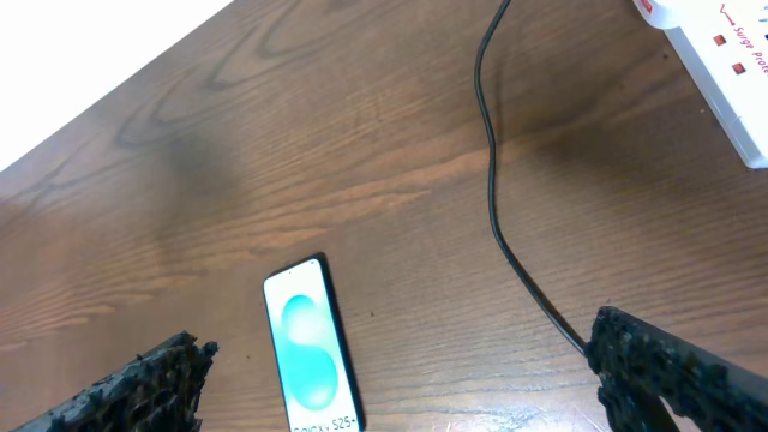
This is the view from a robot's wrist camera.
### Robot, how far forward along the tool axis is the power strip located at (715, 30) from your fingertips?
Something like 19.6 cm.

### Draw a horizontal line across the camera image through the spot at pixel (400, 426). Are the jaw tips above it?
Yes.

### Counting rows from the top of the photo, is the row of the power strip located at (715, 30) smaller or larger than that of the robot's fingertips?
The row number is smaller for the power strip located at (715, 30).

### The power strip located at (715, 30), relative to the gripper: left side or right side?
Pretty sure it's right.

